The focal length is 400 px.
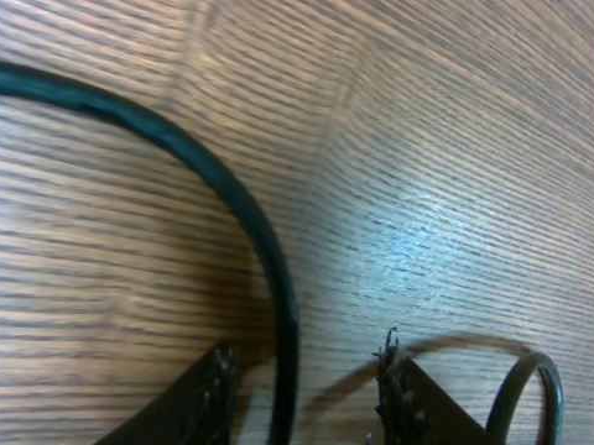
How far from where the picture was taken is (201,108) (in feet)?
0.278

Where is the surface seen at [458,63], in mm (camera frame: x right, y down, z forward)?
(46, -45, 112)

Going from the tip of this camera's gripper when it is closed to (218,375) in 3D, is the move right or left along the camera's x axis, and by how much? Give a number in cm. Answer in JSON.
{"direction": "left", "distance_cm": 1.8}

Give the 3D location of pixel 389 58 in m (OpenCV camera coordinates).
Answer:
(0.024, -0.042, 0.102)

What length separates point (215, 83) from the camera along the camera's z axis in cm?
8.5

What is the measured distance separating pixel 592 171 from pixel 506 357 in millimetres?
79

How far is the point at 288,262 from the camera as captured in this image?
3.97 inches

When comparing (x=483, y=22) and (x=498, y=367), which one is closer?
(x=483, y=22)

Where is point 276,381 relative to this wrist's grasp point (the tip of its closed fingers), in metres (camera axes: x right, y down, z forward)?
(-0.008, 0.008, 0.011)

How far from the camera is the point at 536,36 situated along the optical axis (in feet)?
0.403

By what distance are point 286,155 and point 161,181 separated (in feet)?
0.094

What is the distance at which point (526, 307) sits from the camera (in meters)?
0.148

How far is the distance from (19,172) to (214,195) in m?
0.036

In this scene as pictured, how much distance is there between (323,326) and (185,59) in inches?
2.89

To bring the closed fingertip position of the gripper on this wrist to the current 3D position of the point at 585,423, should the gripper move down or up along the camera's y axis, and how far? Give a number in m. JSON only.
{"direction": "down", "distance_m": 0.065}

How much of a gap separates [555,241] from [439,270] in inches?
2.32

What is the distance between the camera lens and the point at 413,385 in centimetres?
7.2

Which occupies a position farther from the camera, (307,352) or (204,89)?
(307,352)

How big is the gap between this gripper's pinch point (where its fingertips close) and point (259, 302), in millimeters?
19

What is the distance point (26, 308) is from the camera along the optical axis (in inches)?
3.08

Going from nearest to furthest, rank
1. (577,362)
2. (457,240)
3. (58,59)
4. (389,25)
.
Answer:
(58,59) < (389,25) < (457,240) < (577,362)

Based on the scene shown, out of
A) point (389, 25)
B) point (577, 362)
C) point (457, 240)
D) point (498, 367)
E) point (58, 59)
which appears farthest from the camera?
point (577, 362)

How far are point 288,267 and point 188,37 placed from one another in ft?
0.184

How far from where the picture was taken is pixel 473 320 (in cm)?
13.6

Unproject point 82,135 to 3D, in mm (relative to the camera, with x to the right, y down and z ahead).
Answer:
(-40, -16, 77)

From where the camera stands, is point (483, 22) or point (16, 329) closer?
point (16, 329)

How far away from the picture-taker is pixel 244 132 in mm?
90
